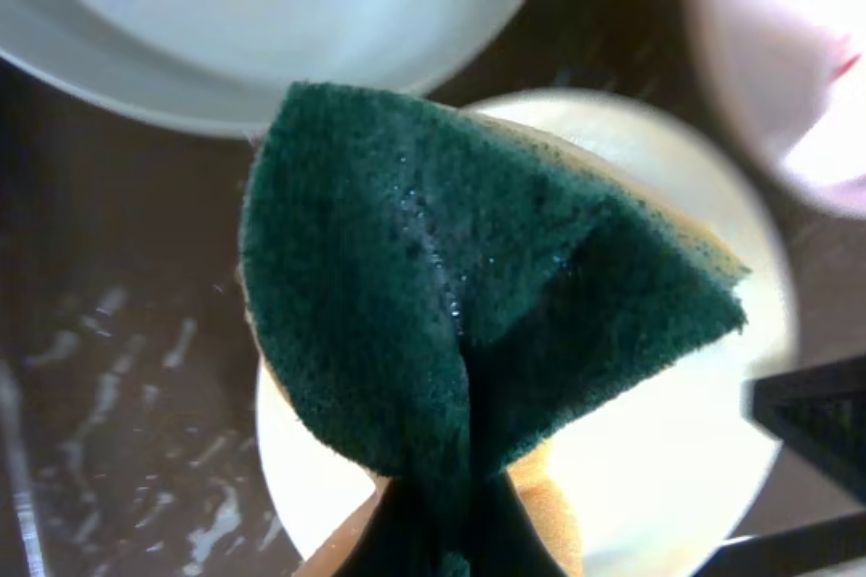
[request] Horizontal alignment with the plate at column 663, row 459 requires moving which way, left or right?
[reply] Right
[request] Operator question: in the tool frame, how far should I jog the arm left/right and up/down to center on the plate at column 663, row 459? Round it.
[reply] Right: 3 inches and down: 3 inches
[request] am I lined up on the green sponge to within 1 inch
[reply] No
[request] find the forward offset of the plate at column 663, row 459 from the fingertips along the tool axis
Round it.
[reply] Approximately 3 inches
